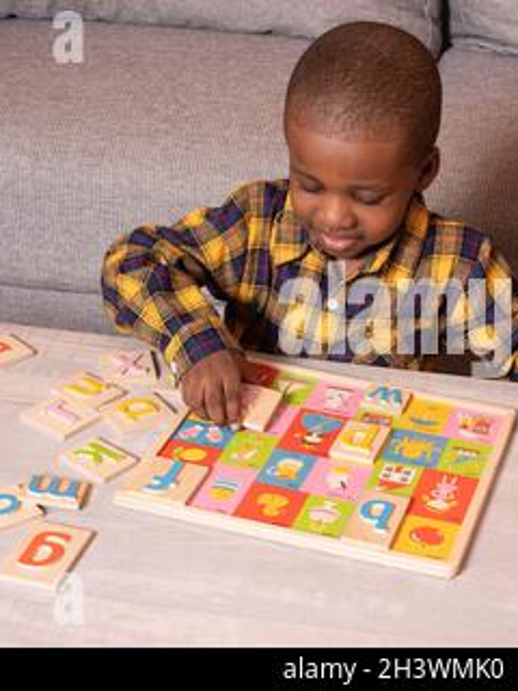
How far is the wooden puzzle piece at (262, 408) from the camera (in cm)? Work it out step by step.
Opposite edges: (266, 386), (258, 431)
Real size ≈ 4.1 cm
Apparent size = √((266 - 258)² + (431 - 386)²) = 46 px
Focal length ≈ 1120 px
Depth = focal length · real size / apparent size = 1120 · 4.1 / 46 = 99.8 cm
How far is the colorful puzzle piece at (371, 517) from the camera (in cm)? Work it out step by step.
Opposite edges: (386, 494), (366, 546)
Real size ≈ 4.4 cm
Apparent size = √((386 - 366)² + (546 - 494)²) = 56 px
Depth = focal length · real size / apparent size = 1120 · 4.4 / 56 = 88.0 cm
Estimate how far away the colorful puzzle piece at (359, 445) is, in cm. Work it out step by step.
Opposite edges: (329, 455), (390, 427)
Real size ≈ 5.8 cm
Apparent size = √((390 - 329)² + (455 - 427)²) = 67 px
Depth = focal length · real size / apparent size = 1120 · 5.8 / 67 = 97.0 cm
